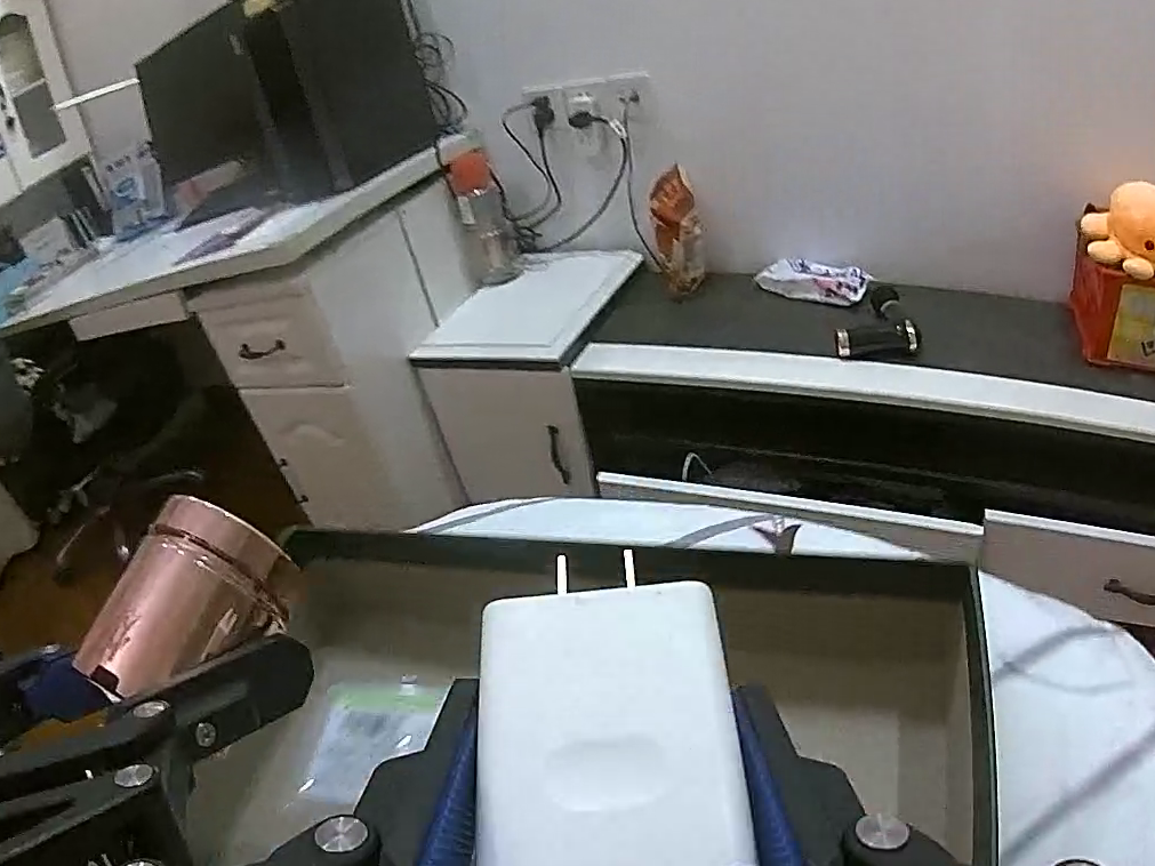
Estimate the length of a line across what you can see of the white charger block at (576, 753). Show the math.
Actual span ≈ 3.7 cm
Edge pixels: (478, 763), (737, 739)
Span in the image = √((737 - 478)² + (763 - 739)²) = 260 px
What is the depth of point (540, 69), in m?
1.08
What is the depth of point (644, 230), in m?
1.25
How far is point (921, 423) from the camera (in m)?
0.90
